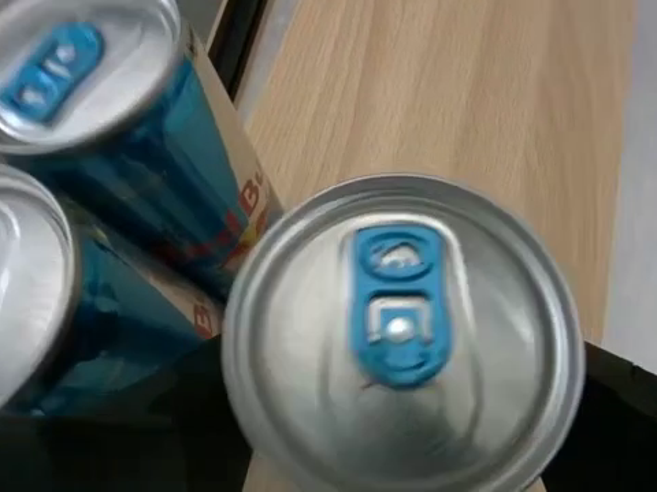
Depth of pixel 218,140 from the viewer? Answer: about 11.3 centimetres
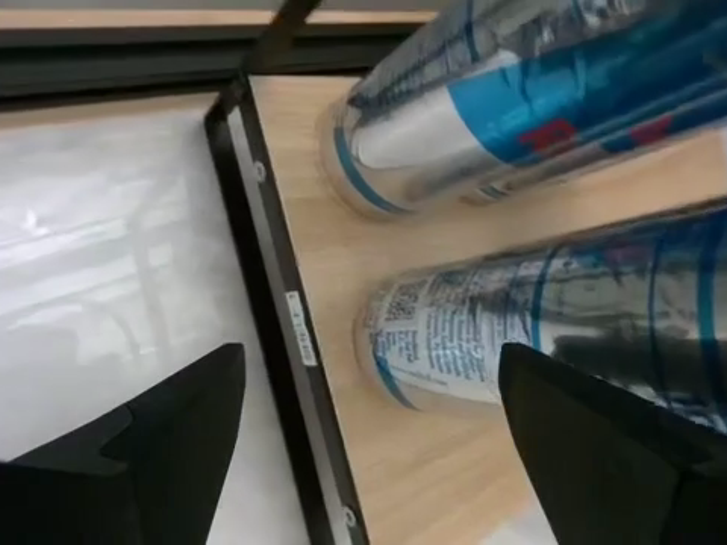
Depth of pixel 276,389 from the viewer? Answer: about 20.4 centimetres
